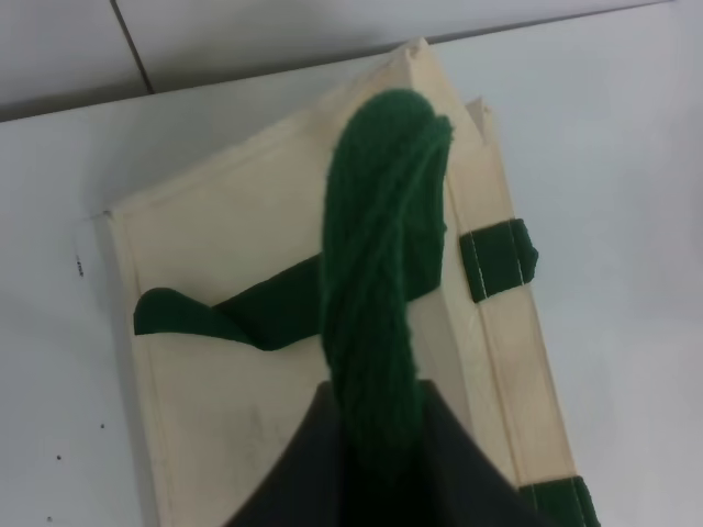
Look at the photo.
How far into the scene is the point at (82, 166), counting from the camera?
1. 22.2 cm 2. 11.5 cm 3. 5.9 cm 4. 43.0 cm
4.
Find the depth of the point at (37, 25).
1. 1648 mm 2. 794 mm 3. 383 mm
3.
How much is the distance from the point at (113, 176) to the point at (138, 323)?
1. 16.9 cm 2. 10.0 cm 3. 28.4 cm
2.
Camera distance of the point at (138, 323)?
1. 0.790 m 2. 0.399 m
2.
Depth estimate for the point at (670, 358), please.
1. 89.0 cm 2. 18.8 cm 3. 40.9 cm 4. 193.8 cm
3.
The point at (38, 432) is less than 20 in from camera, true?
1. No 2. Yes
2.
